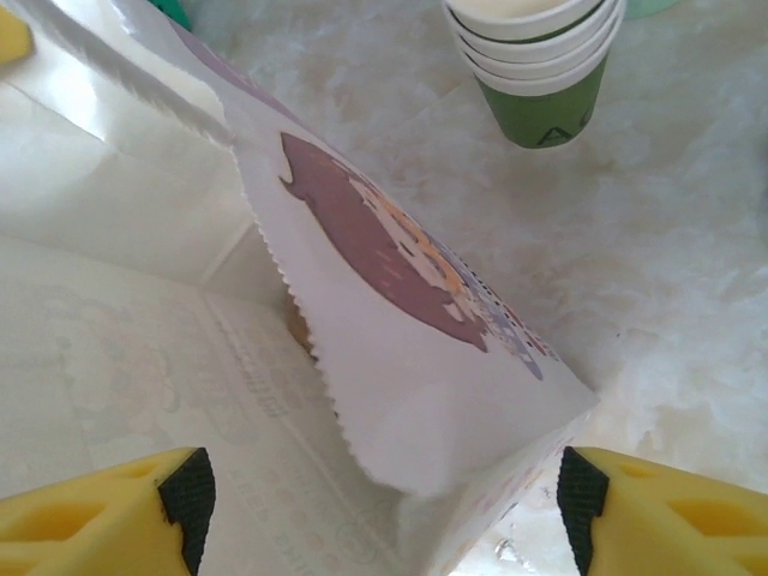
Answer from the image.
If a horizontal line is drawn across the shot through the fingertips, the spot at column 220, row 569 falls below it.
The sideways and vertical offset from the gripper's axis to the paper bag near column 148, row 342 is 4.3 in left and 1.7 in down.
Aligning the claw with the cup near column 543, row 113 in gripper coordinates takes 3.7 in right and 1.9 in up.
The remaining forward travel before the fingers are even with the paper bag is 4.6 in.
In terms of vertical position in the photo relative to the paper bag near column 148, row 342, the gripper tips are further down.
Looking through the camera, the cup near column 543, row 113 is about 11.0 in away.
